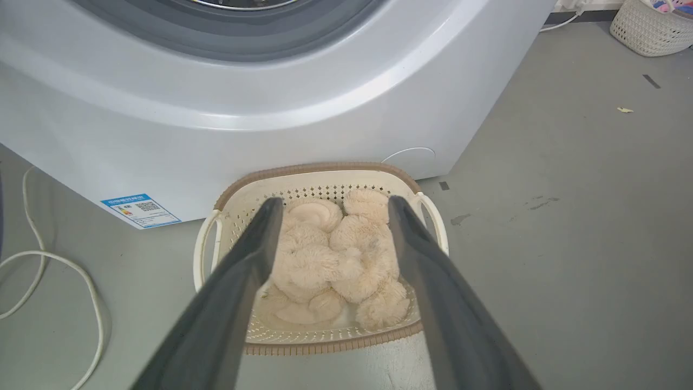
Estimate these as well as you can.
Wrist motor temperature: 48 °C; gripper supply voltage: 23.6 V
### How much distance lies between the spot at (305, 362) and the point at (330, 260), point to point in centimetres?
Around 19.4 centimetres

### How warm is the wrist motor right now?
The wrist motor is at 48 °C.

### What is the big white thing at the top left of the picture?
A front-loading washing machine

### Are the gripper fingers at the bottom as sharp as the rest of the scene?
No, the gripper fingers look blurrier than the floor and the things on it.

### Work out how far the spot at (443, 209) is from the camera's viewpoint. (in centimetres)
Around 54.0 centimetres

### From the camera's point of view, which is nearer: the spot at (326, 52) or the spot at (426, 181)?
The spot at (326, 52)

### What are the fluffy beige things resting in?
A cream basket with holes

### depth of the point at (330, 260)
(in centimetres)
Around 35.2 centimetres

